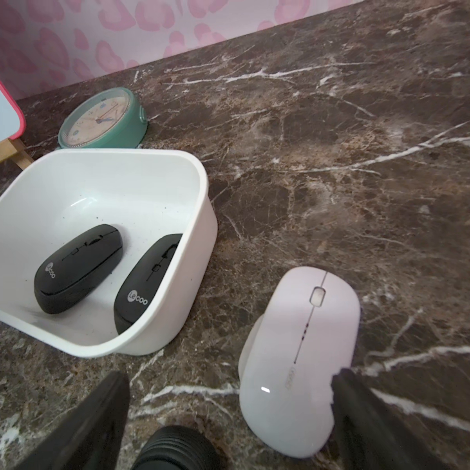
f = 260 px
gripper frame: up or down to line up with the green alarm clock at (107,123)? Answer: up
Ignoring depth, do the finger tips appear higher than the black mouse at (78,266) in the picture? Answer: No
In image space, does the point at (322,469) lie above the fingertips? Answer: No
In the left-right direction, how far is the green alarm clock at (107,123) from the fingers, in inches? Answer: 6.7 to the left
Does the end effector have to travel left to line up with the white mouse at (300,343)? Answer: No
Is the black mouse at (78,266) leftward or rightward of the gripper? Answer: left
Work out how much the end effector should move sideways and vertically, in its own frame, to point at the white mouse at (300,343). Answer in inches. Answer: 1.8 to the right and 1.5 down
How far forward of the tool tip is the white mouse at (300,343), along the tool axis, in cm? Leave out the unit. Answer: 5.4
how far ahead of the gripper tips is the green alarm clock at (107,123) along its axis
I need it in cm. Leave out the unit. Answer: 33.2
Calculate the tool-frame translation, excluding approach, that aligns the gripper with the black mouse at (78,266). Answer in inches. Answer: 5.6 to the left and 1.9 down
